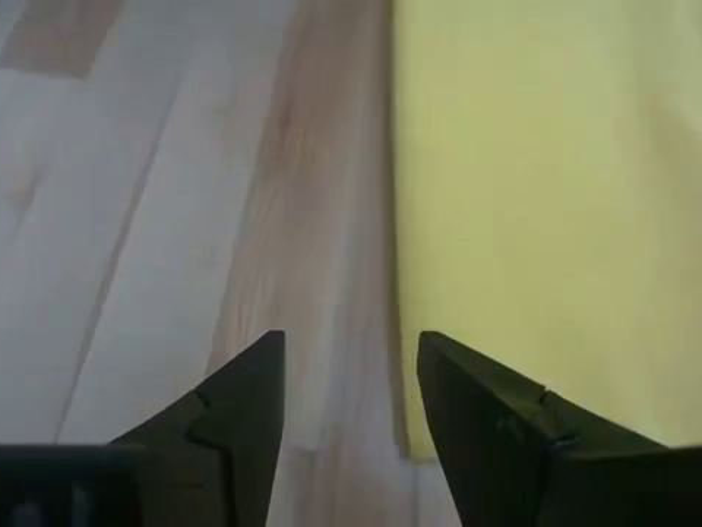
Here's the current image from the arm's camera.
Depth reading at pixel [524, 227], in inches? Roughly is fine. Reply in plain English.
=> About 8 in.
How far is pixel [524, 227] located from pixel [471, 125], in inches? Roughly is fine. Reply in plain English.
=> It's about 2 in.
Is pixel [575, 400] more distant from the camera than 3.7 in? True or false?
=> true
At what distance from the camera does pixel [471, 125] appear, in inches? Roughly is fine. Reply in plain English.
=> 9 in, roughly.
